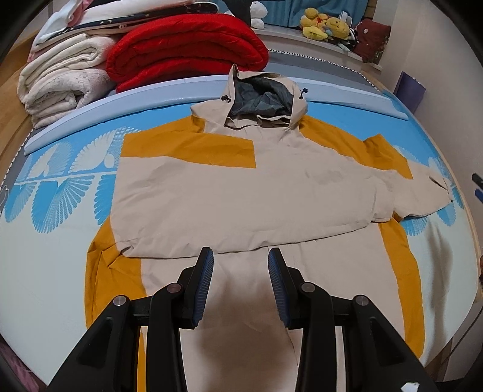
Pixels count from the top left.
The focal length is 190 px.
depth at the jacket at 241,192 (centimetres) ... 29.5
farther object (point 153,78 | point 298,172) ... point 153,78
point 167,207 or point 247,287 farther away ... point 167,207
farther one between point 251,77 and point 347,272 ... point 251,77
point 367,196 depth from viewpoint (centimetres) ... 31.0
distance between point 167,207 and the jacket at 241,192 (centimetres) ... 11.8
